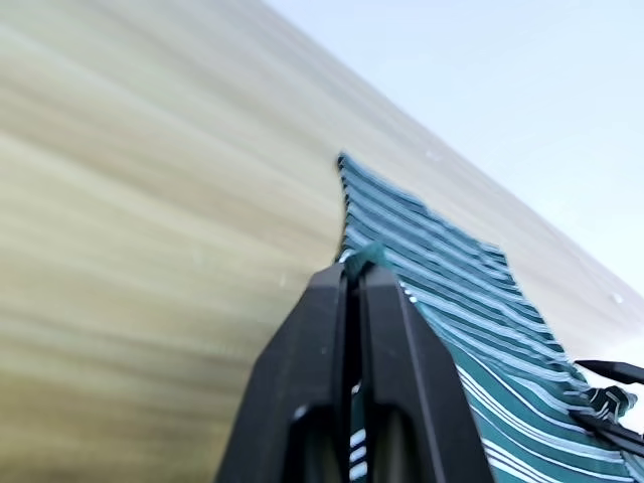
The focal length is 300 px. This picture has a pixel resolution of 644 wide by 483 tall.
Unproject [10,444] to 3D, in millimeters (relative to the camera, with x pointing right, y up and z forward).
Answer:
(-87, -51, 80)

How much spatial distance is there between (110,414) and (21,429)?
0.02 m

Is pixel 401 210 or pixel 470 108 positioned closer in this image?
pixel 401 210

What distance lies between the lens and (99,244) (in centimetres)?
12.3

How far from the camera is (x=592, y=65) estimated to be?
499 millimetres

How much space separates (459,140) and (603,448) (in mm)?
518

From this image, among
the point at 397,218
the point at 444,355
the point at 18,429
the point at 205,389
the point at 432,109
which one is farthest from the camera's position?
the point at 432,109

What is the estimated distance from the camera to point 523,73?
0.51m

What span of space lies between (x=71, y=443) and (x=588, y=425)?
1.072ft

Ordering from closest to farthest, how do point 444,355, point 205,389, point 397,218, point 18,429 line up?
1. point 444,355
2. point 18,429
3. point 205,389
4. point 397,218

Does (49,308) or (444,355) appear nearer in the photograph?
(444,355)

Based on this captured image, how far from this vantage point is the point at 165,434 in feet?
0.34

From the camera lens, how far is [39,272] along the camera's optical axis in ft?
0.35

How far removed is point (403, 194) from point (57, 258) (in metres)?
0.27

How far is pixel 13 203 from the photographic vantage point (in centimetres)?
11.2

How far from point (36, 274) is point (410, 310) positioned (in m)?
0.13

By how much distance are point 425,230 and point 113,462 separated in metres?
0.27

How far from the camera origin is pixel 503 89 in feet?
1.72

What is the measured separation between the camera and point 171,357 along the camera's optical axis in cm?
11.5

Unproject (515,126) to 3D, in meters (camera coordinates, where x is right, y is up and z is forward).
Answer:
(0.346, 0.245, 0.570)

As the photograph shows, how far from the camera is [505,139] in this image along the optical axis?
1.924ft

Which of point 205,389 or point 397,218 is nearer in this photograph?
point 205,389

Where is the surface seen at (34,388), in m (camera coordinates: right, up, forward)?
(-0.088, -0.039, 0.089)
